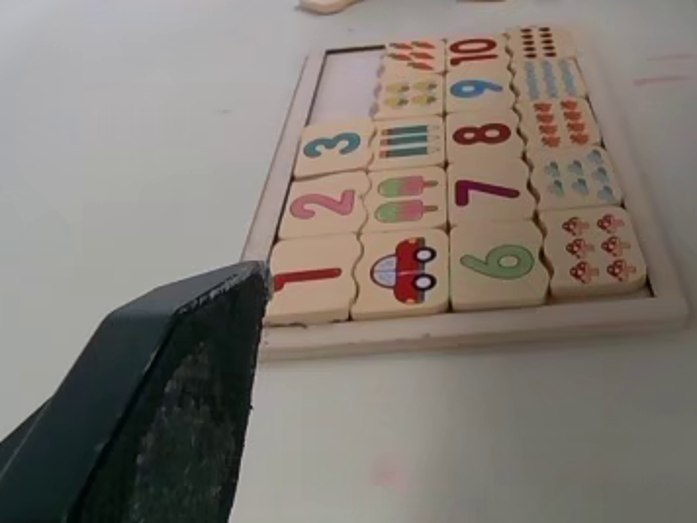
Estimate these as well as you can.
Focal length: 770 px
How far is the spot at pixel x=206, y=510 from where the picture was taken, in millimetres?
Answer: Approximately 82 millimetres.
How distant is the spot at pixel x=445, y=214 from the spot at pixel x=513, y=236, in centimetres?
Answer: Around 2.6 centimetres.
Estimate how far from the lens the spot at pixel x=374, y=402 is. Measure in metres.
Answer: 0.203 metres from the camera.
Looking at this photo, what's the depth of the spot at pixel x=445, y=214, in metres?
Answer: Estimated at 0.250 metres.
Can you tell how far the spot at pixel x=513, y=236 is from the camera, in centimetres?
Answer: The depth is 23.6 centimetres.
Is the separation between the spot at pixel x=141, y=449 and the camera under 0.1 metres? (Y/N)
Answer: Y.
